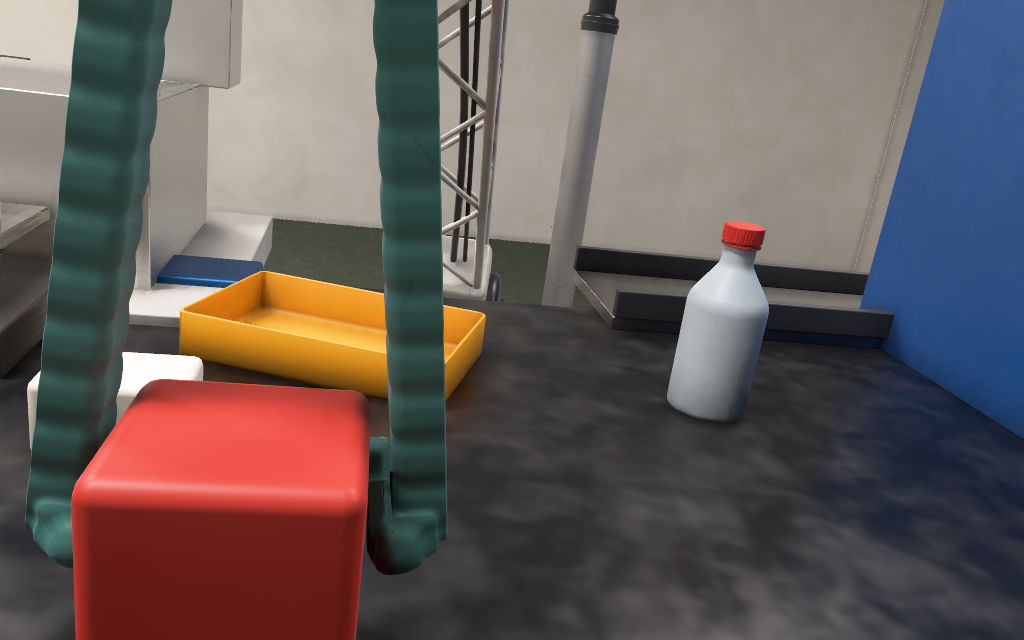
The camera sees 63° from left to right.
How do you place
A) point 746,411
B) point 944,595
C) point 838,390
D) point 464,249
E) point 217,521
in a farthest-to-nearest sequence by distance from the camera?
point 464,249 > point 838,390 > point 746,411 > point 944,595 > point 217,521

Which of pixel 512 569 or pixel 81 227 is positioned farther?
pixel 512 569

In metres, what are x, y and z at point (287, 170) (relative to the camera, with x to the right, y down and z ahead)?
(-1.326, -0.883, 4.958)

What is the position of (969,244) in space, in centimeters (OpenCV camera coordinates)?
(45.0, -7.4, 82.6)

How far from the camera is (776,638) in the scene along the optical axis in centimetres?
43.5

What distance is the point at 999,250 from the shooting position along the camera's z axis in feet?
2.582

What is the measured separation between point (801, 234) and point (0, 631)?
573.6 centimetres

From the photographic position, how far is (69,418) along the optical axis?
0.302 meters

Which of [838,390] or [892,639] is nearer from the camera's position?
[892,639]

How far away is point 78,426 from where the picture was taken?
30.4cm

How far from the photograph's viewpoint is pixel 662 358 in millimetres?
823

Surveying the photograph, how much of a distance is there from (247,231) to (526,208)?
4296 mm

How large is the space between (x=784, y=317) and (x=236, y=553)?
0.753 m

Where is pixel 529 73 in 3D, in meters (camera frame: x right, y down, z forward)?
(0.104, -1.467, 4.996)

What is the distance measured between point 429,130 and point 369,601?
24.7 centimetres

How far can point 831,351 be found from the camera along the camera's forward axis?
3.014ft

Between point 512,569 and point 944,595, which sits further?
point 944,595

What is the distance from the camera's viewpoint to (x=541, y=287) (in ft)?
14.383

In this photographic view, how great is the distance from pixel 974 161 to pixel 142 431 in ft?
2.684

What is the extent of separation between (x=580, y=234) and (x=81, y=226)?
1.141 m

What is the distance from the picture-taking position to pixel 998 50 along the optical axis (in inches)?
31.76

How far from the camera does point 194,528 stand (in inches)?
10.22

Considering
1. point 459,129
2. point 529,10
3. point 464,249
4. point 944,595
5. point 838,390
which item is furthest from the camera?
point 529,10
